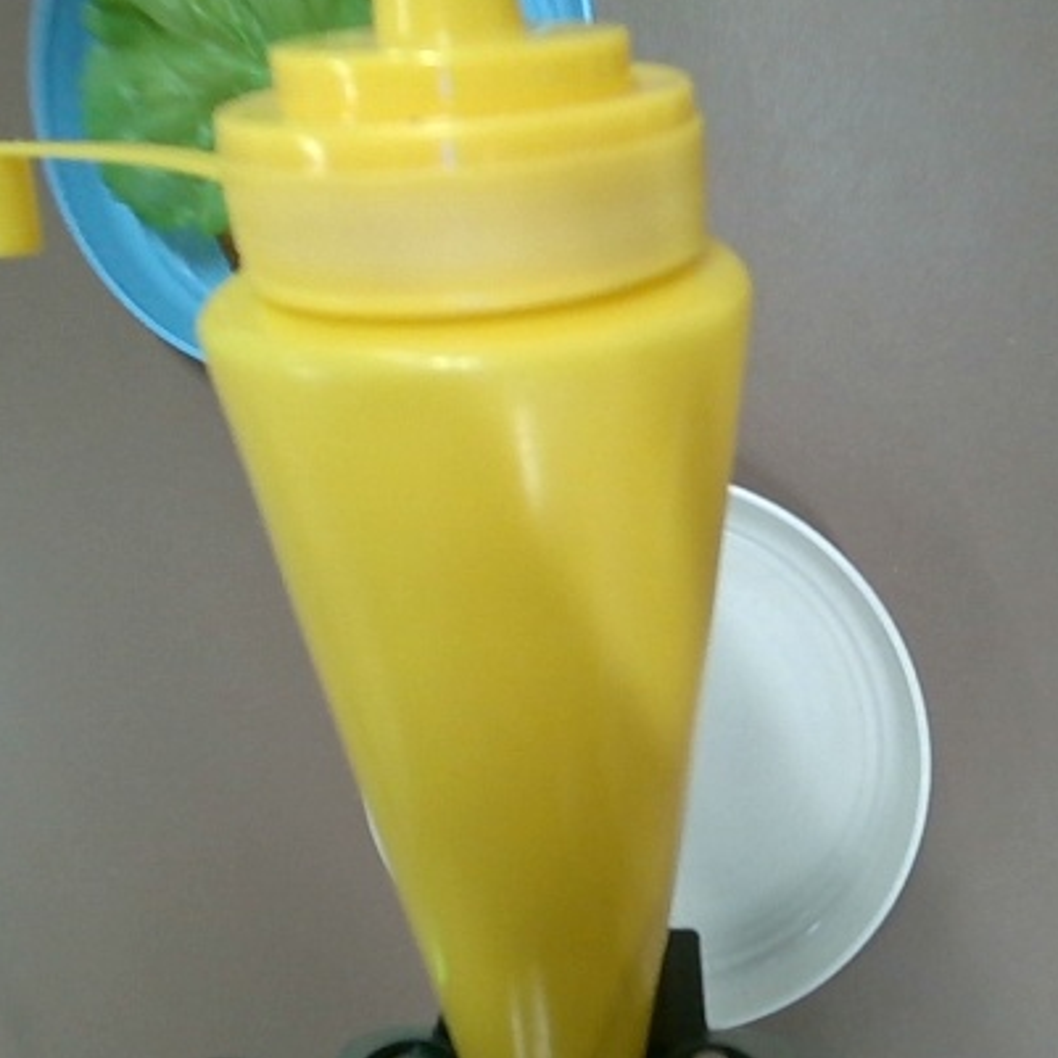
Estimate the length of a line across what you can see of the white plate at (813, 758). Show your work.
Real size: about 15.5 cm
Opposite edges: (781, 1006), (841, 554)
Size in the image = sqrt((841 - 781)^2 + (1006 - 554)^2) = 456 px
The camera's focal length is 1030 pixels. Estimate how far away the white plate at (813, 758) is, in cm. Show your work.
Depth = focal length * real size / size in the image = 1030 * 15.5 / 456 = 35.0 cm
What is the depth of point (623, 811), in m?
0.09
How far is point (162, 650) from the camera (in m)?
0.39
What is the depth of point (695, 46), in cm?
32.9
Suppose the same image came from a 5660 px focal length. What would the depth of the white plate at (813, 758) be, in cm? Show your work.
Depth = focal length * real size / size in the image = 5660 * 15.5 / 456 = 192.4 cm
